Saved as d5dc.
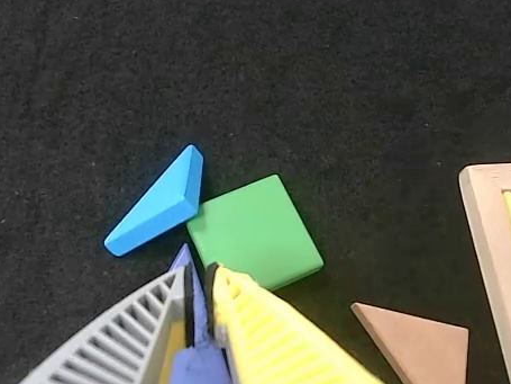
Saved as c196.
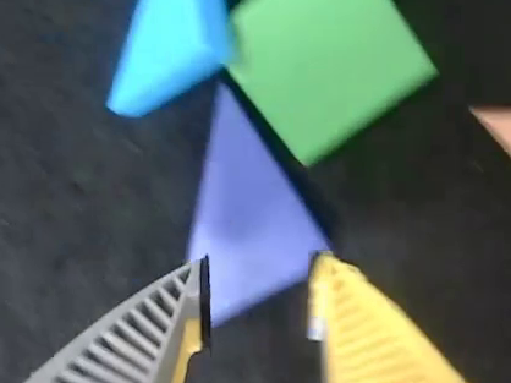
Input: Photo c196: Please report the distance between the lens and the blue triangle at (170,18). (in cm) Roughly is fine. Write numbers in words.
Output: eleven centimetres
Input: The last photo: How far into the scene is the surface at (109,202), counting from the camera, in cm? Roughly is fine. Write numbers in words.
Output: fourteen centimetres
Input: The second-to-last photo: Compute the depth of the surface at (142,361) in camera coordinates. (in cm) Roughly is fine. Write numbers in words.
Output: nine centimetres
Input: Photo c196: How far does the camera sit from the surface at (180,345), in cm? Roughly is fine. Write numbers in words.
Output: eleven centimetres
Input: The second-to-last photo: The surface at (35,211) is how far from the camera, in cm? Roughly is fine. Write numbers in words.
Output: eighteen centimetres
